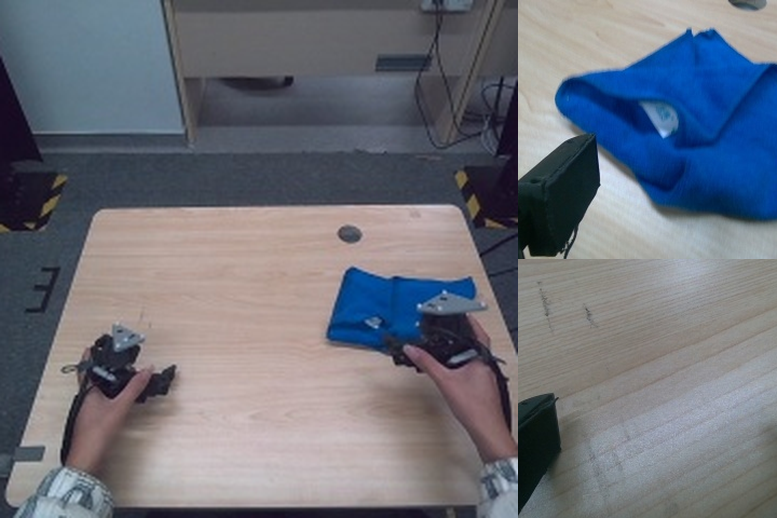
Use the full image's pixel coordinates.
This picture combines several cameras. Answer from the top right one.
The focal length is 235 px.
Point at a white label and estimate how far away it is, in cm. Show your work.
Position in the image: (661, 118)
Edges: (654, 101), (673, 132)
Apparent size = sqrt((673 - 654)**2 + (132 - 101)**2) = 36 px
Real size ~ 2.7 cm
Distance = focal length * real size / apparent size = 235 * 2.7 / 36 = 17.6 cm
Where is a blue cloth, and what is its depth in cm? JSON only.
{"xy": [725, 124], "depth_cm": 17.9}
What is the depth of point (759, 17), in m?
0.278
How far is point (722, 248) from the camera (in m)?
0.145
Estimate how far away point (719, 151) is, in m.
0.164
